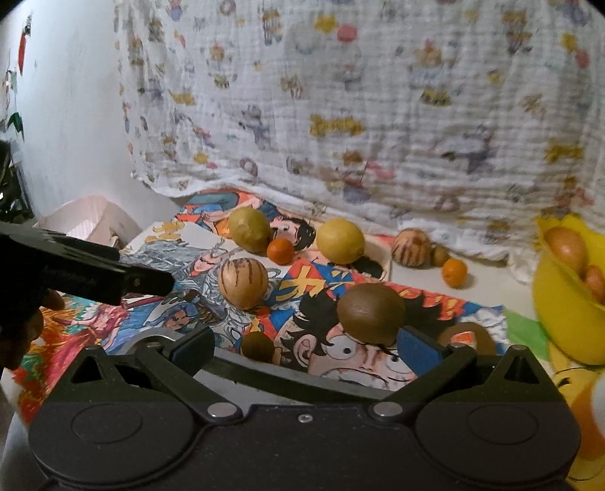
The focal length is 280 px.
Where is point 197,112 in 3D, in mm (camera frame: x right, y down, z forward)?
(-194, -266, 432)

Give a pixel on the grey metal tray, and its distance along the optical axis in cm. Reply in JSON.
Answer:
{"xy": [265, 368], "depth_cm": 22.3}

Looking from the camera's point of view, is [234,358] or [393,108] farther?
[393,108]

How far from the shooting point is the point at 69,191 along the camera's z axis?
3.215 ft

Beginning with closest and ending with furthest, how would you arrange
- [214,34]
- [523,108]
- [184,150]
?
[523,108], [214,34], [184,150]

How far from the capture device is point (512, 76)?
0.676 feet

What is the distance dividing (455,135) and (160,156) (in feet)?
1.838

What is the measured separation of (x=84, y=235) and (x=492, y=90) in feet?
4.152

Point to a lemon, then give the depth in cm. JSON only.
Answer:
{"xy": [339, 242], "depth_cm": 33.2}

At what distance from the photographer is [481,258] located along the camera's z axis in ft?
1.156

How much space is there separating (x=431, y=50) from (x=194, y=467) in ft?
1.250

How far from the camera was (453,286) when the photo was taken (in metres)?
0.309

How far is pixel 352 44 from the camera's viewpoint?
0.885 feet

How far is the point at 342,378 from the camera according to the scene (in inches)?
8.98

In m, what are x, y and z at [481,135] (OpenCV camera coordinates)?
(0.211, -0.151, 0.268)

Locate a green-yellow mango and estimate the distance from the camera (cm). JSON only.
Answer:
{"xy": [250, 229], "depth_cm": 35.3}

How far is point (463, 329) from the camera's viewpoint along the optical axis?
0.689 feet

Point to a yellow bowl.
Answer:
(567, 321)

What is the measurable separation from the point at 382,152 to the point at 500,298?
0.240 metres

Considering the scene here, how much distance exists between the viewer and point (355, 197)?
385 mm

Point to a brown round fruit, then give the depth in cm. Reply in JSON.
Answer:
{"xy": [371, 312], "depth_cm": 23.9}

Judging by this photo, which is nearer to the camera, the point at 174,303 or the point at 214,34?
the point at 174,303

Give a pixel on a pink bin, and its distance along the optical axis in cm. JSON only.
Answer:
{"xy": [83, 223], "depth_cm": 86.0}
